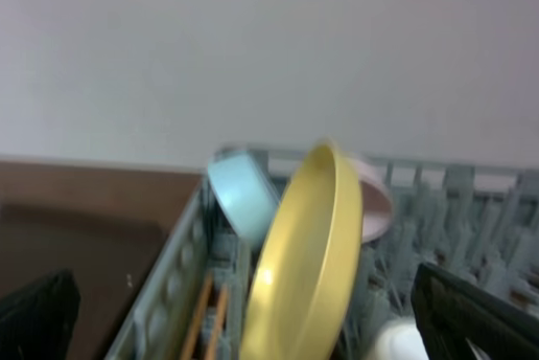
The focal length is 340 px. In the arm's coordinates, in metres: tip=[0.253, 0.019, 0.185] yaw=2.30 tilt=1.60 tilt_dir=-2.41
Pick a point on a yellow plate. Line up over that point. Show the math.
Yellow plate: pixel (308, 256)
Going straight down, the gripper lands: below the picture
Error right in the picture ~ 0.060 m
Error up in the picture ~ 0.166 m
Picture right, in the arm's axes = (cos(yaw), sin(yaw)) = (cos(2.30), sin(2.30)) = (-0.666, 0.746)
Picture up, in the arm's axes = (-sin(yaw), cos(yaw)) = (-0.746, -0.666)
Move = error right * picture right + error up * picture up = 0.060 * (-0.666, 0.746) + 0.166 * (-0.746, -0.666) = (-0.164, -0.066) m
Goal = tip + move = (0.253, 0.019) + (-0.164, -0.066) = (0.089, -0.047) m
Distance to move = sqrt((-0.164)**2 + (-0.066)**2) = 0.177 m
Lined up already (within 0.02 m)? 0.177 >= 0.02, so no
